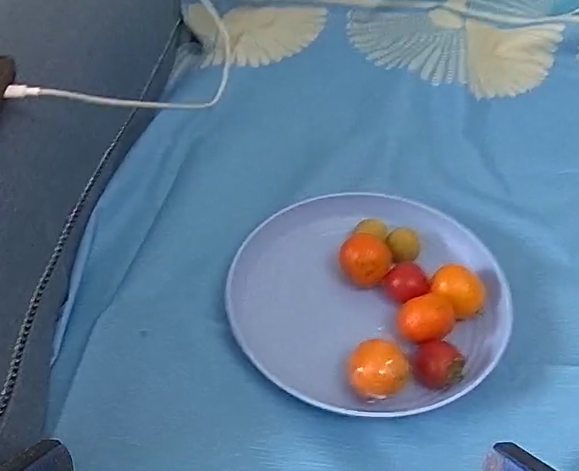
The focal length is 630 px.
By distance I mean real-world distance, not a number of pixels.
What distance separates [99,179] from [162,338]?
164 millimetres

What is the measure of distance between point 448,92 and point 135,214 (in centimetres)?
33.8

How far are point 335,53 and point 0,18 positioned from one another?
374mm

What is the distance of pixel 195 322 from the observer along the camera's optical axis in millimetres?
435

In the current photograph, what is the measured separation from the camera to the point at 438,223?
0.484 m

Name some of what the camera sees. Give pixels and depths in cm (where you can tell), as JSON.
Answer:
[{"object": "pale blue plate", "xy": [283, 306], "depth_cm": 44.2}, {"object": "white cable", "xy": [123, 102]}]

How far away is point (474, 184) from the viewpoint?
543mm

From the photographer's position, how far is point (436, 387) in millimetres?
389

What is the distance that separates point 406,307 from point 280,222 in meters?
0.122

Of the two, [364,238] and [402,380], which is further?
[364,238]

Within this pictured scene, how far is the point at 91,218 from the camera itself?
50.4cm

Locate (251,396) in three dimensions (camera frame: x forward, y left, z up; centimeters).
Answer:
(39.5, 2.4, -10.3)

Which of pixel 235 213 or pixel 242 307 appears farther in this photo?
pixel 235 213

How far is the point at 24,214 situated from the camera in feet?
1.304

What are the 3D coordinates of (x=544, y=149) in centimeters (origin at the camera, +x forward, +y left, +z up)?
(57.8, -24.8, 8.8)

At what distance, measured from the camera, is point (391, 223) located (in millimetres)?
494

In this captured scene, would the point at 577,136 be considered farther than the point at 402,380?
Yes

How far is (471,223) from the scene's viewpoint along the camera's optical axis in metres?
0.508
